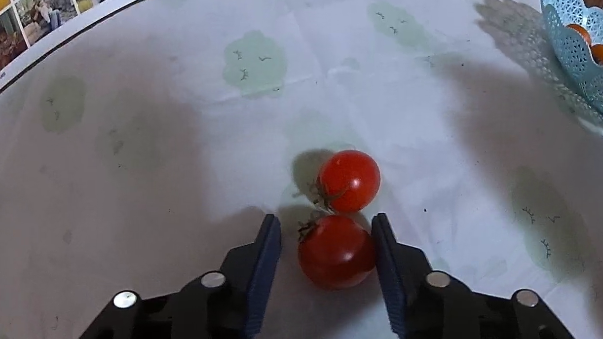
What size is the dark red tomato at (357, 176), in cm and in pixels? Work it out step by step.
True size ≈ 2.6 cm
Opposite edges: (323, 194), (377, 166)
Size in pixels = sqrt((377 - 323)^2 + (194 - 166)^2) = 61 px
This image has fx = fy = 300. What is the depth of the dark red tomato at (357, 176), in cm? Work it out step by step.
Depth = focal length * true size / size in pixels = 300 * 2.6 / 61 = 12.8 cm
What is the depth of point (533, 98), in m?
0.191
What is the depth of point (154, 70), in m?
0.181
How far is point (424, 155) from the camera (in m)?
0.154
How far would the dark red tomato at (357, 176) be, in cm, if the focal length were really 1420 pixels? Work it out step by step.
Depth = focal length * true size / size in pixels = 1420 * 2.6 / 61 = 60.5 cm
